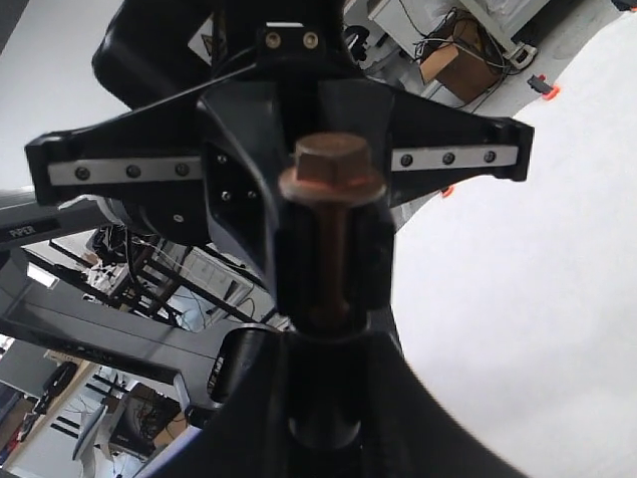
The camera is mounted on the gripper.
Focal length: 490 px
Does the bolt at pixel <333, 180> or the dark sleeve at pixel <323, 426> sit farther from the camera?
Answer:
That would be the dark sleeve.
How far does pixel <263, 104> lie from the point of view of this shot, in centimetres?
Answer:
It's 12.9 cm away.
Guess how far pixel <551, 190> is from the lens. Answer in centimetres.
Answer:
Depth: 47.5 cm.
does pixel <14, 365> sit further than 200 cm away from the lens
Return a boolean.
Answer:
True
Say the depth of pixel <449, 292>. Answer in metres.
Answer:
About 0.513 m.
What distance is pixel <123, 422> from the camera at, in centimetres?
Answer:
About 259.0 cm.
